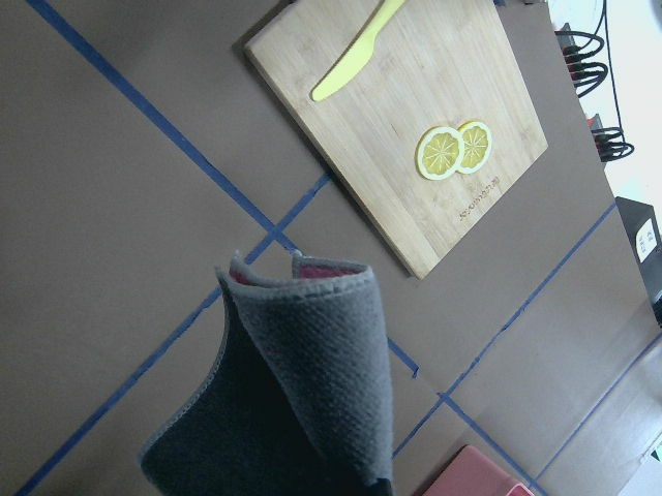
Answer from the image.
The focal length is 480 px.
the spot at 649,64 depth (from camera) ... 75.6 cm.
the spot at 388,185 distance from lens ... 51.0 cm.
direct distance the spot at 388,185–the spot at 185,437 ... 37.7 cm.
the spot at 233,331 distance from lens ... 16.8 cm.
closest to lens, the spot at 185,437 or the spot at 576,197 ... The spot at 185,437.
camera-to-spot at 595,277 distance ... 78.9 cm.
